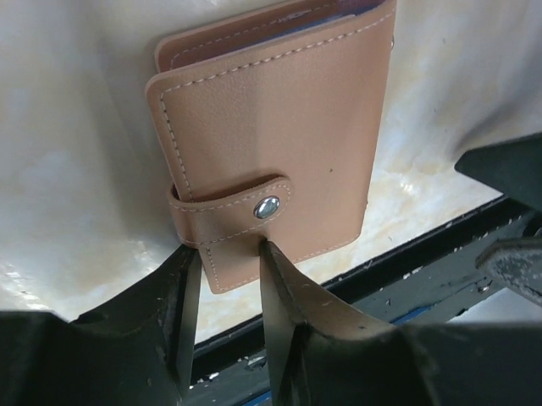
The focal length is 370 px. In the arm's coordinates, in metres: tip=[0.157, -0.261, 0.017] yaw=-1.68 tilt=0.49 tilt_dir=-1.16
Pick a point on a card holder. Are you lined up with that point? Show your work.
Card holder: at (267, 106)
Where the gripper would land: (227, 250)
Gap right in the image ≈ 0.005 m
Gap up in the image ≈ 0.065 m
Image right, in the arm's axes = (cos(yaw), sin(yaw)) = (cos(-1.68), sin(-1.68)) = (-0.109, -0.994)
Image up, in the arm's axes = (-sin(yaw), cos(yaw)) = (0.994, -0.109)
Move = gap right × image right + gap up × image up = 0.005 × (-0.109, -0.994) + 0.065 × (0.994, -0.109) = (0.064, -0.012) m
Target = tip + move = (0.157, -0.261) + (0.064, -0.012) = (0.221, -0.273) m
Distance to move = √(0.064² + (-0.012)²) = 0.065 m
Lined up (within 0.02 m)? 0.065 ≥ 0.02, so no
